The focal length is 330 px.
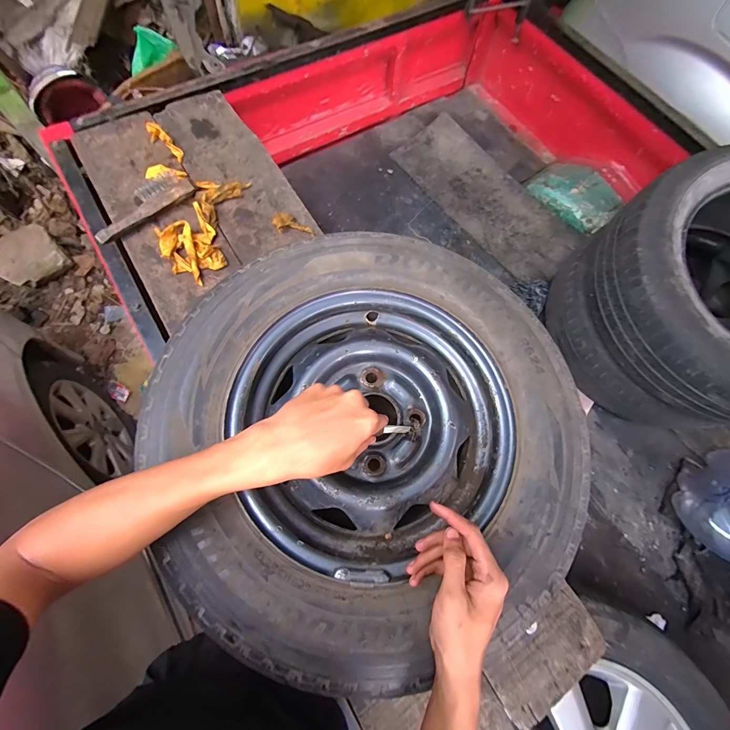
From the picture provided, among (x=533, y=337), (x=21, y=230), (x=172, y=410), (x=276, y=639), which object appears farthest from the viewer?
(x=21, y=230)

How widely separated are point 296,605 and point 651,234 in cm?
83.5

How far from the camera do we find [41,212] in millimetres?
1380

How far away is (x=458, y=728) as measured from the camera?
27.7 centimetres

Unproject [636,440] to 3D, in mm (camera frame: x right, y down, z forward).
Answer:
(723, 201, 885)

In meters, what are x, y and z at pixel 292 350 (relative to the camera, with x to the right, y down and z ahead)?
(-0.103, -0.021, 0.470)

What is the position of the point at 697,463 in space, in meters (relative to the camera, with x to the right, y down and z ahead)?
(0.840, 0.249, 0.839)

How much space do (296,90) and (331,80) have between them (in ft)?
0.370

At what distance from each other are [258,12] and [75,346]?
1.499m

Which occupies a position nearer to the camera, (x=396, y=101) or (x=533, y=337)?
(x=533, y=337)

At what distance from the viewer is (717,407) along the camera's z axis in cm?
62.2

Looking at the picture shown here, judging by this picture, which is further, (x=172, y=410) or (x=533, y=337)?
(x=533, y=337)

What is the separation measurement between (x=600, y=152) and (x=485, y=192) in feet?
1.241

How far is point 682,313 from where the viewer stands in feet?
1.943

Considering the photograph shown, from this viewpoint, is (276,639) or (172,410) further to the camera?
(172,410)

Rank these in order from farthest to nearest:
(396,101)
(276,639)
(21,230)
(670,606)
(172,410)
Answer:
1. (21,230)
2. (396,101)
3. (670,606)
4. (172,410)
5. (276,639)

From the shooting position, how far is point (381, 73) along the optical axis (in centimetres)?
109.2

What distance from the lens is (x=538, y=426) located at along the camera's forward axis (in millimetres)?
417

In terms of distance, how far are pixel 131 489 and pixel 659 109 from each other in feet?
4.617

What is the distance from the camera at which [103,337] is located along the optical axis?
4.678ft

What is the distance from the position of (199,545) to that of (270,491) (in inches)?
3.53

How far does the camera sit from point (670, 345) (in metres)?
0.614

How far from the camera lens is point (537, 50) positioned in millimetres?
1046
